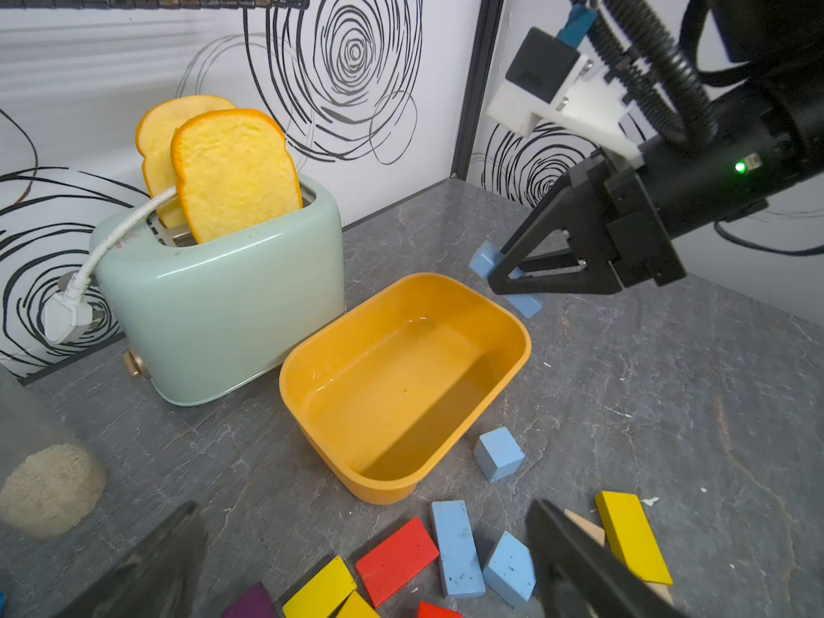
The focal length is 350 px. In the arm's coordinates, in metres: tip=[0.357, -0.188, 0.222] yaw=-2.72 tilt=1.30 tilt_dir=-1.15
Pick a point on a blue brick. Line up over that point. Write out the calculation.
Blue brick: at (510, 576)
Spot straight below the gripper: below the picture
Gap right in the picture ≈ 0.105 m
Gap up in the picture ≈ 0.025 m
Picture right, in the arm's axes = (cos(yaw), sin(yaw)) = (cos(-2.72), sin(-2.72)) = (-0.912, -0.409)
Picture up, in the arm's axes = (-sin(yaw), cos(yaw)) = (0.409, -0.912)
Move = gap right * picture right + gap up * picture up = 0.105 * (-0.912, -0.409) + 0.025 * (0.409, -0.912) = (-0.086, -0.066) m
Goal = tip + move = (0.357, -0.188) + (-0.086, -0.066) = (0.271, -0.254) m
Distance to move = sqrt((-0.086)^2 + (-0.066)^2) = 0.108 m
Lined up before the move (within 0.02 m)? 0.108 >= 0.02, so no
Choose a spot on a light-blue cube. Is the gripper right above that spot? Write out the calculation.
Light-blue cube: at (499, 456)
Spot straight below the gripper: below the picture
Gap right in the picture ≈ 0.122 m
Gap up in the picture ≈ 0.108 m
Picture right, in the arm's axes = (cos(yaw), sin(yaw)) = (cos(-2.72), sin(-2.72)) = (-0.912, -0.409)
Picture up, in the arm's axes = (-sin(yaw), cos(yaw)) = (0.409, -0.912)
Move = gap right * picture right + gap up * picture up = 0.122 * (-0.912, -0.409) + 0.108 * (0.409, -0.912) = (-0.067, -0.148) m
Goal = tip + move = (0.357, -0.188) + (-0.067, -0.148) = (0.290, -0.336) m
Distance to move = sqrt((-0.067)^2 + (-0.148)^2) = 0.162 m
Lined up (within 0.02 m)? 0.162 >= 0.02, so no
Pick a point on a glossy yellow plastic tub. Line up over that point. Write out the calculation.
Glossy yellow plastic tub: at (390, 382)
Spot straight below the gripper: below the picture
Gap right in the picture ≈ 0.031 m
Gap up in the picture ≈ 0.199 m
Picture right, in the arm's axes = (cos(yaw), sin(yaw)) = (cos(-2.72), sin(-2.72)) = (-0.912, -0.409)
Picture up, in the arm's axes = (-sin(yaw), cos(yaw)) = (0.409, -0.912)
Move = gap right * picture right + gap up * picture up = 0.031 * (-0.912, -0.409) + 0.199 * (0.409, -0.912) = (0.053, -0.194) m
Goal = tip + move = (0.357, -0.188) + (0.053, -0.194) = (0.410, -0.382) m
Distance to move = sqrt(0.053^2 + (-0.194)^2) = 0.201 m
Lined up before the move (within 0.02 m)? 0.201 >= 0.02, so no
